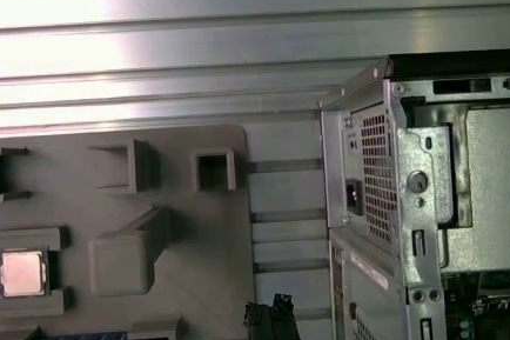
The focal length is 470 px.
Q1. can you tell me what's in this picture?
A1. an open metal computer case sits on a ridged metal surface next to a grey board with raised holders, one of which has a shiny chip in it.

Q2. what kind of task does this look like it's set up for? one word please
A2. assembly

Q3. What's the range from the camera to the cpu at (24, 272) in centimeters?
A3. About 34.8 cm

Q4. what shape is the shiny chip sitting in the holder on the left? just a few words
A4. square, with slightly rounded corners

